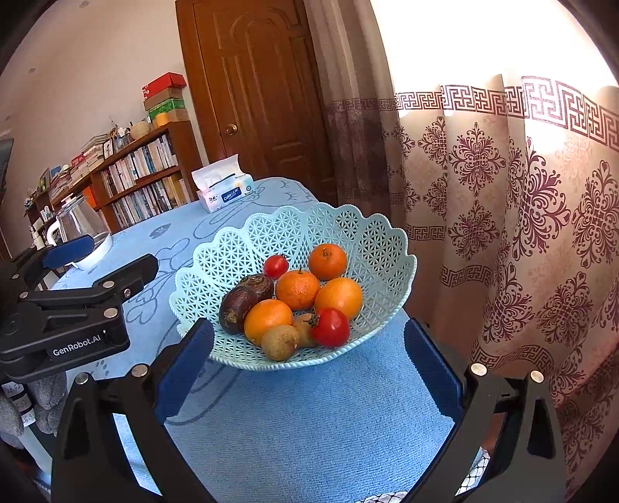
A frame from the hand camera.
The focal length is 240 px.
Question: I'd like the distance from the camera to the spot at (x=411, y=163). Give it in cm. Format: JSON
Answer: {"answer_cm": 58}

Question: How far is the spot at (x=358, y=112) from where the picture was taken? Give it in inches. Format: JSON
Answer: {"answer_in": 32}

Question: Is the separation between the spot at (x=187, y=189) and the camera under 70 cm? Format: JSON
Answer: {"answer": false}

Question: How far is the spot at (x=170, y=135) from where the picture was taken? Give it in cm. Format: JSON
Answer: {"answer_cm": 104}

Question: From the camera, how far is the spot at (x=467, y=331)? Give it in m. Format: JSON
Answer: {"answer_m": 0.55}

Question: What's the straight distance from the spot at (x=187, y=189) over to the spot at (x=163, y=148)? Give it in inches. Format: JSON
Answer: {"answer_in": 12}

